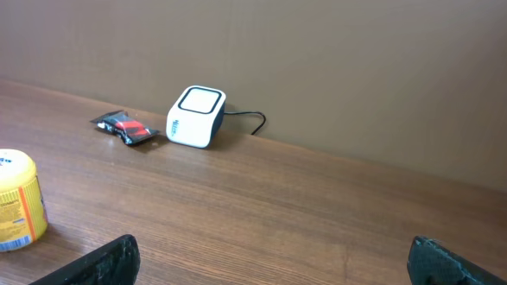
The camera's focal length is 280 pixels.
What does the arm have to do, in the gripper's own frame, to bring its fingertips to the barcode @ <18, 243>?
left: 25.7 centimetres; down: 13.3 centimetres; forward: 13.9 centimetres
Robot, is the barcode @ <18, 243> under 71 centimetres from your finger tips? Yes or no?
yes
